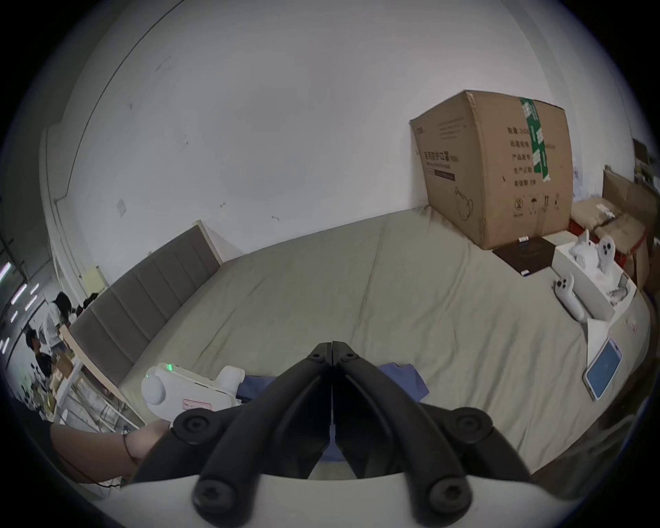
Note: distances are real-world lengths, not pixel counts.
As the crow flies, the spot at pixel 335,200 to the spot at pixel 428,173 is 55.0 centimetres.
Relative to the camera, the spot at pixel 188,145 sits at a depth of 95.3 centimetres.
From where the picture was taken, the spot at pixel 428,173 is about 87.3 centimetres away.
